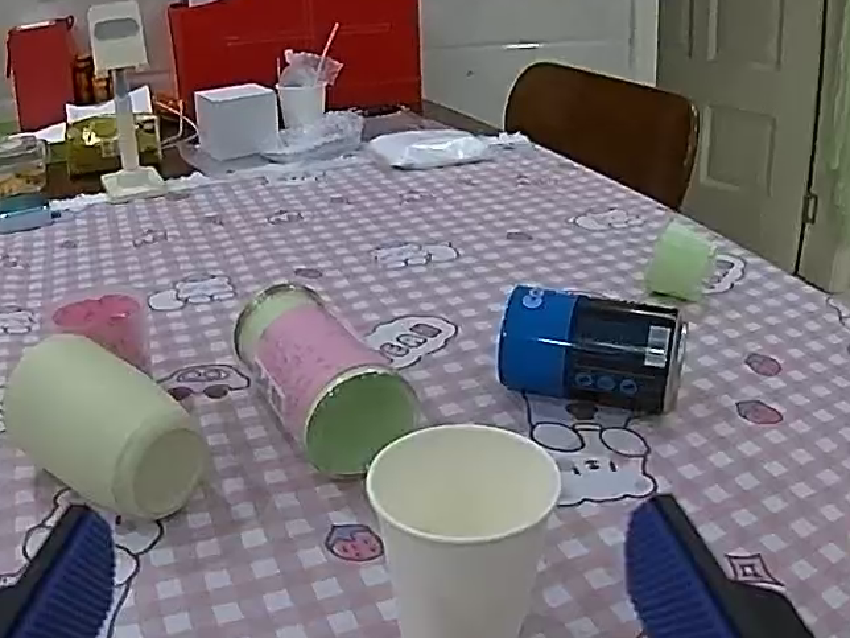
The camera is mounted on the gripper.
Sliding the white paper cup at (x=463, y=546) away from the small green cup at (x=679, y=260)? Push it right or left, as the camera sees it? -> Left.
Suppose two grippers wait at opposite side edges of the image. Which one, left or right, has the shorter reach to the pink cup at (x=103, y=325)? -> Left.
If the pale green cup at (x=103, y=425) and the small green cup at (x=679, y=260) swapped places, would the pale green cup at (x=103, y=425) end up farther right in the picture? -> Yes.
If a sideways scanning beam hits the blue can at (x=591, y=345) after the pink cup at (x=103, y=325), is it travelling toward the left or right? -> Right.
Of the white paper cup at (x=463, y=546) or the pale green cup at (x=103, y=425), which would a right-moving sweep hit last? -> The white paper cup.
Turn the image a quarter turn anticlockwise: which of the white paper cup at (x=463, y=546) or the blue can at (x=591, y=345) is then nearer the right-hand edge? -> The white paper cup.
